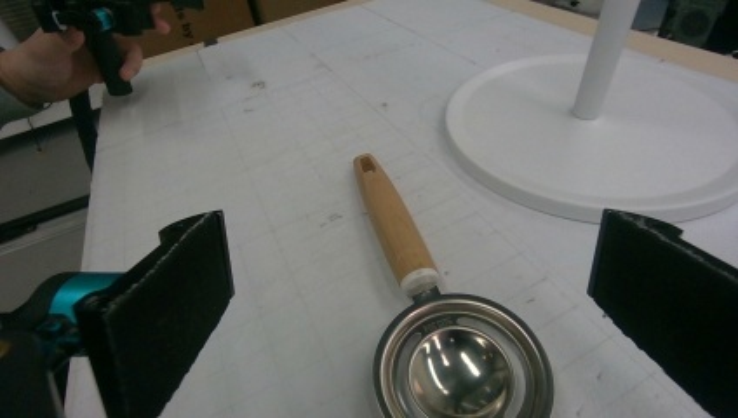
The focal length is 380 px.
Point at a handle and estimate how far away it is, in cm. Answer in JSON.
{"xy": [397, 234], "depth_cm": 20.9}
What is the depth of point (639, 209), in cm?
20.8
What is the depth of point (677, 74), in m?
0.309
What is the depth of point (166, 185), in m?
0.303
